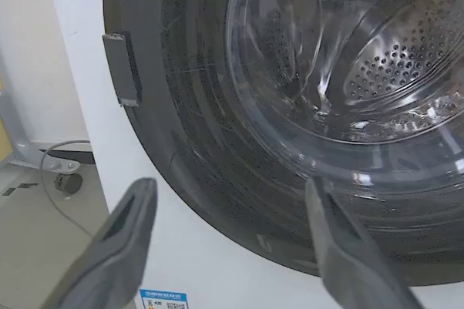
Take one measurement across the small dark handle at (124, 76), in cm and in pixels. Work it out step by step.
Physical size: about 6.2 cm
Opposite edges: (115, 32), (131, 107)
Apparent size = sqrt((131 - 115)^2 + (107 - 32)^2) = 77 px
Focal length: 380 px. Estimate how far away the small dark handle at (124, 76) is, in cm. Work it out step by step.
Distance from the camera = focal length * physical size / apparent size = 380 * 6.2 / 77 = 30.6 cm
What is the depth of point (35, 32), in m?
0.90
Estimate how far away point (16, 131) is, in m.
1.01
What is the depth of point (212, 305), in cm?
52.1
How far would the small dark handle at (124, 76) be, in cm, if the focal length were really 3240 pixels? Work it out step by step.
Distance from the camera = focal length * physical size / apparent size = 3240 * 6.2 / 77 = 260.9 cm
